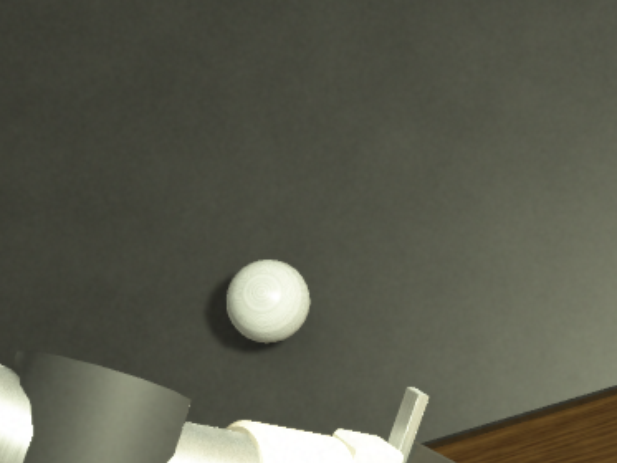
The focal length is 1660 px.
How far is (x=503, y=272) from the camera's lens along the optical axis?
1.15 metres

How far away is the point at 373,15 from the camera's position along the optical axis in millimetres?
1217

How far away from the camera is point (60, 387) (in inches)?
25.44

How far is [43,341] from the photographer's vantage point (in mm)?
1184

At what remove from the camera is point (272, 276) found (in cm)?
111.9

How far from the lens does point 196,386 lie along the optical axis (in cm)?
116.1

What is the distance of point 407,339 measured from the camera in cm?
115.0

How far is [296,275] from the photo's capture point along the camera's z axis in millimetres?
1131
